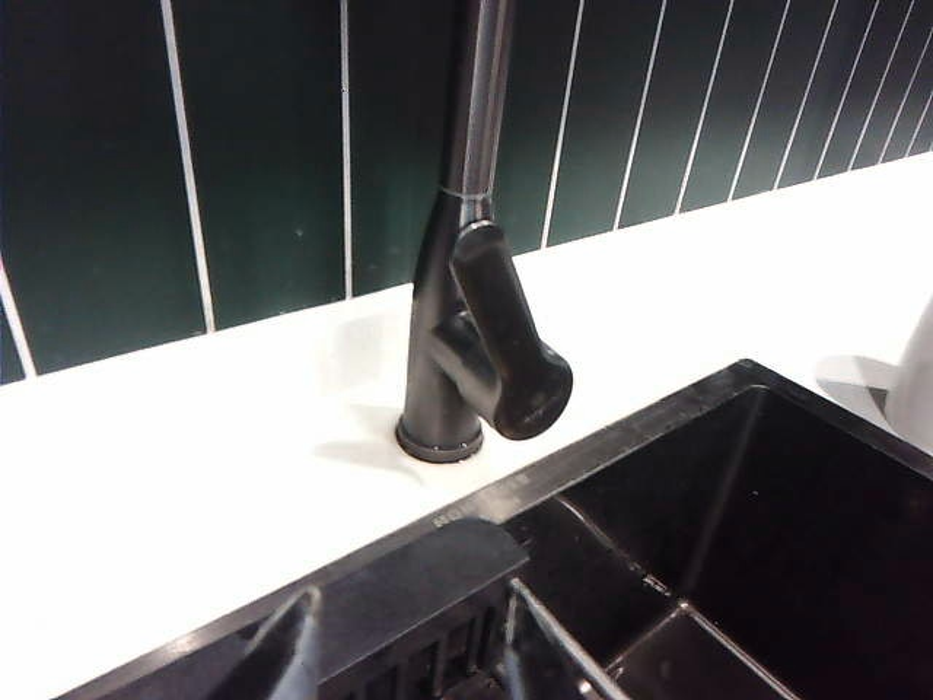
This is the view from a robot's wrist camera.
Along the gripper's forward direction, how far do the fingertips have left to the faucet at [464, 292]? 15.4 centimetres.
